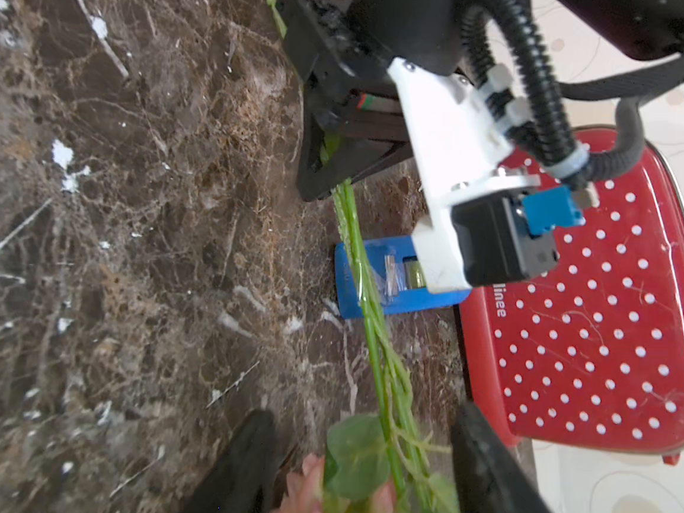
How far do the fingertips need to slide left or right to match up with the red polka-dot toaster at [595, 314]? (Unit: m) Leave out the unit. Use signs: + is right. -> +0.182
For this image, determine the depth of the red polka-dot toaster at [595, 314]. (Unit: m) Leave out the unit. -> 0.314
